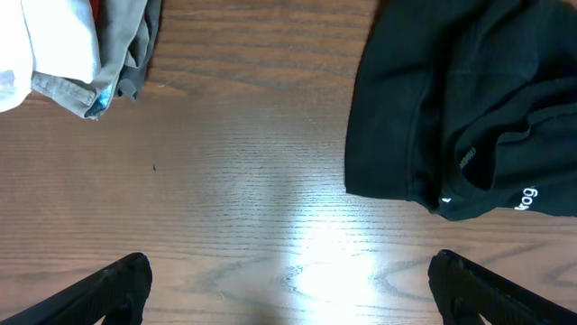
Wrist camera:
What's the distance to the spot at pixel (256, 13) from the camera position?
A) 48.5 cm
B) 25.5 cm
B)
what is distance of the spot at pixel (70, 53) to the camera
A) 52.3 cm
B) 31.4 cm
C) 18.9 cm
C)
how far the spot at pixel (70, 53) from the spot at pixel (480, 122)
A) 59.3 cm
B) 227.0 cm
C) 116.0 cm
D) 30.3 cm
D)
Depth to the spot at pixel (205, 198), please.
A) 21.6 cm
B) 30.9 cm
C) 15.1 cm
B)
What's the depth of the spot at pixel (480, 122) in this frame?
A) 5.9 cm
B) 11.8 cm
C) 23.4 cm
C)
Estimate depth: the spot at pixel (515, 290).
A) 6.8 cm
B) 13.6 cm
A)
